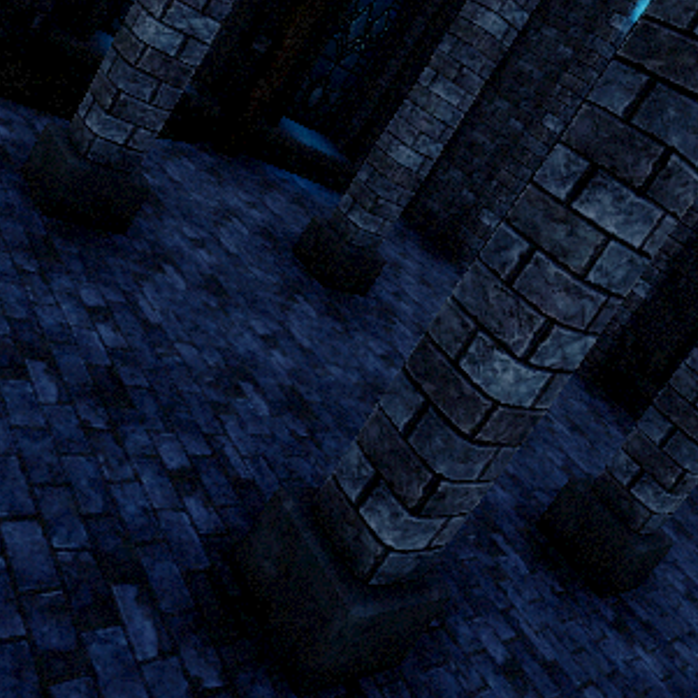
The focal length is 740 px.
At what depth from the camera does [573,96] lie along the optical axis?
11.5 meters

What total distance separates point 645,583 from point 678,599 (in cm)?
36

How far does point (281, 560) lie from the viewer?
3642mm

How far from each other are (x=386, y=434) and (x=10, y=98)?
6149mm

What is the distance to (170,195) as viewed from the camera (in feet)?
25.4

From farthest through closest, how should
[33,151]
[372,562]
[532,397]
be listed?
1. [33,151]
2. [372,562]
3. [532,397]

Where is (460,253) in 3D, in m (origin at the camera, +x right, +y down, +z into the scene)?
(1.98, -1.74, 12.76)

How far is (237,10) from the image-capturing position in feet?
30.6

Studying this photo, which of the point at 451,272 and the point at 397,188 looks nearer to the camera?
the point at 397,188

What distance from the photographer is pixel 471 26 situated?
709 cm

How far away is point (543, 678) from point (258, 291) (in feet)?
12.8

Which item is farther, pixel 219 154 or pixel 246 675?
pixel 219 154

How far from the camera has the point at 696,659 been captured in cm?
581

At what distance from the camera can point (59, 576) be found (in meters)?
3.35

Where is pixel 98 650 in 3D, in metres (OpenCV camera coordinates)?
(-0.93, 1.10, 3.19)

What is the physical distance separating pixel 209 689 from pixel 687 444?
373 cm

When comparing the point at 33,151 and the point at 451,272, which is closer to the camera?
the point at 33,151

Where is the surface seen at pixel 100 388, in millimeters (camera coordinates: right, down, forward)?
(-1397, 169, 4490)

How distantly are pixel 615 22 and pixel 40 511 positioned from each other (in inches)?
441

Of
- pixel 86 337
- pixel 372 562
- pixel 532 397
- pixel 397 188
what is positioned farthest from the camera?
pixel 397 188

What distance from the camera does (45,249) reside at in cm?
542

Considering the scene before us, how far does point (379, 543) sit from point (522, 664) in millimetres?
1755

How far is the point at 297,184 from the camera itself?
11.3 m
